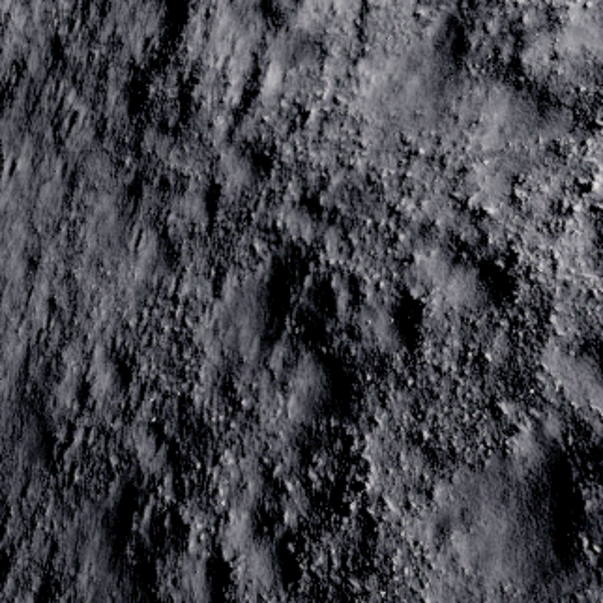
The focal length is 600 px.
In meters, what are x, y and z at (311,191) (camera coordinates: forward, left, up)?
(8.99, -0.08, 1.61)

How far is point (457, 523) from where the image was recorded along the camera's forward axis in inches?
262

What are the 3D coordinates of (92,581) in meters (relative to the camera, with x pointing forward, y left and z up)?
(8.75, 3.22, -4.30)

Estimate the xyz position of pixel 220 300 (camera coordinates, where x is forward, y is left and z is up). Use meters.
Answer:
(9.20, 1.31, 0.01)

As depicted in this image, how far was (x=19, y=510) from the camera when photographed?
33.0 ft

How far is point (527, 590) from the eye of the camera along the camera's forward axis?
6.19m

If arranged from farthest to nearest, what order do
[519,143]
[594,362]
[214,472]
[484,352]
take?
[214,472] > [519,143] > [484,352] > [594,362]

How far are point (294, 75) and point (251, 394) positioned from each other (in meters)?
5.29

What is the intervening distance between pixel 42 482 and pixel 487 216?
826 centimetres

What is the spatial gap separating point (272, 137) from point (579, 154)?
14.3 ft

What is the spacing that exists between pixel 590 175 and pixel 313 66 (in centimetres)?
460

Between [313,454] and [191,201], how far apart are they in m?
4.89

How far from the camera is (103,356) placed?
33.1ft

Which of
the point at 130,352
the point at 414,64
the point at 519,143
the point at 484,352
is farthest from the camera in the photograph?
the point at 130,352

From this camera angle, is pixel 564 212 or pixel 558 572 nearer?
pixel 558 572

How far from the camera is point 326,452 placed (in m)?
7.60

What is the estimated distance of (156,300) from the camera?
32.4ft

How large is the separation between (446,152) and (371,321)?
7.79 ft

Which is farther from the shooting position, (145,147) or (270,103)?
(145,147)

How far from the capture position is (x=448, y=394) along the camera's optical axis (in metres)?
7.15

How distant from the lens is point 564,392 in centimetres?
661

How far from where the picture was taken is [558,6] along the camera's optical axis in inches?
323
